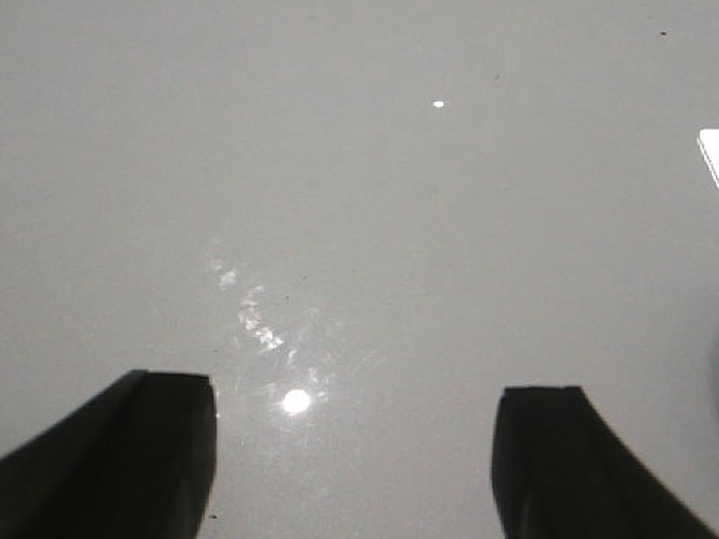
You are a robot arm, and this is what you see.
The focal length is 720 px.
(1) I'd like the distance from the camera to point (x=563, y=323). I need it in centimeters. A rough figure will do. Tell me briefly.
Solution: Its depth is about 42 cm.
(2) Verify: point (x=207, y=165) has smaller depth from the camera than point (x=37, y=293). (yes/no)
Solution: No
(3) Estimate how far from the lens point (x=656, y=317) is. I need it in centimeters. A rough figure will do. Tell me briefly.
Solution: It's roughly 42 cm from the lens.
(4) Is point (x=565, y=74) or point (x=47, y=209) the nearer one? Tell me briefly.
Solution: Point (x=47, y=209) is nearer.
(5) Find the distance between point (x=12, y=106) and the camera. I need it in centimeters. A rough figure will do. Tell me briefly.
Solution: 54 cm from the camera.
